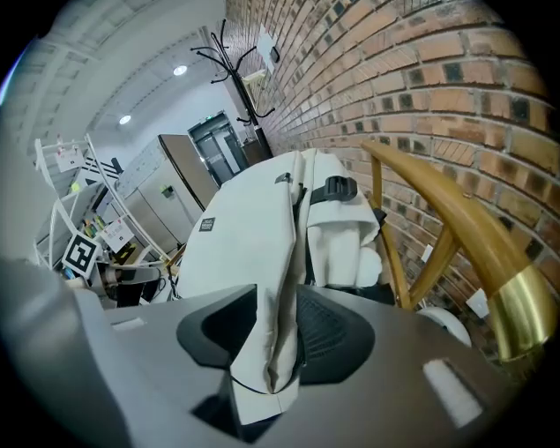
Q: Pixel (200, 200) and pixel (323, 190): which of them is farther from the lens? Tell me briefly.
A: As for pixel (200, 200) and pixel (323, 190), the farther away is pixel (200, 200).
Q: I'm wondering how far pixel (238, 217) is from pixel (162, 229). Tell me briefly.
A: Pixel (238, 217) lies at a distance from pixel (162, 229) of about 2.82 meters.
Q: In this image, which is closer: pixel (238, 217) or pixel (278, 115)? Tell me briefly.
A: Of pixel (238, 217) and pixel (278, 115), the shallower in depth is pixel (238, 217).
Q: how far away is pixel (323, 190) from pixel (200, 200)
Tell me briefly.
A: Between pixel (200, 200) and pixel (323, 190), the distance is 2.36 meters.
